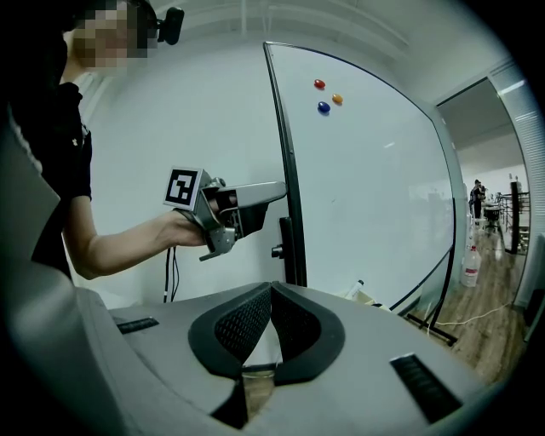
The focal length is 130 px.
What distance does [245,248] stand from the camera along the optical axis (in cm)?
60.8

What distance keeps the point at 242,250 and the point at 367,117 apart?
1292mm

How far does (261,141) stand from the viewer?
2.036 feet

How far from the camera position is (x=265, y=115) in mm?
623

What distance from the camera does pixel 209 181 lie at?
196 mm

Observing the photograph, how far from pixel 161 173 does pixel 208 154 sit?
290mm

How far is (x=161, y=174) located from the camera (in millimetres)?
553

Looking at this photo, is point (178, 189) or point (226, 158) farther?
point (226, 158)

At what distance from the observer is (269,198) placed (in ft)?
0.640

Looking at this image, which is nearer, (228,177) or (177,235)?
(177,235)

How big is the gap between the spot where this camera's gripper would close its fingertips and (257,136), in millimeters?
712

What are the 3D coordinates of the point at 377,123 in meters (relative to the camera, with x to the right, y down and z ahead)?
(0.826, -0.760, 0.719)

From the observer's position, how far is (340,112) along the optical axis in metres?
0.690

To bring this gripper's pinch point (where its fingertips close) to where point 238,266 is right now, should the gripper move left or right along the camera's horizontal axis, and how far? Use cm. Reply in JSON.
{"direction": "left", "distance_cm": 17.1}

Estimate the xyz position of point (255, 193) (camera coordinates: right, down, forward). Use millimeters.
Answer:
(-29, -37, 191)

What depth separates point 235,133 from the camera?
1.982ft

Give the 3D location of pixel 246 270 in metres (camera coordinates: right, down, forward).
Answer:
(-0.137, 0.260, 0.609)

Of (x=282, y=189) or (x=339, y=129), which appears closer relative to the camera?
(x=282, y=189)

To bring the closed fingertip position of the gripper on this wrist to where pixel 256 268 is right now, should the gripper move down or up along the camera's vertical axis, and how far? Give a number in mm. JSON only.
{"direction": "down", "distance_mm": 199}

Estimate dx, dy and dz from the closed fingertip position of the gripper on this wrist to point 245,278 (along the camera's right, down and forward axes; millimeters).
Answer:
(-136, 253, 501)

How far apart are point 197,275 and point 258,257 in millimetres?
340

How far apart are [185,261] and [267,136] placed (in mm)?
788

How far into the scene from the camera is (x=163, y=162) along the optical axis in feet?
1.816

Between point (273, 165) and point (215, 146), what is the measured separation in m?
0.323

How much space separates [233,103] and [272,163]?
0.469m
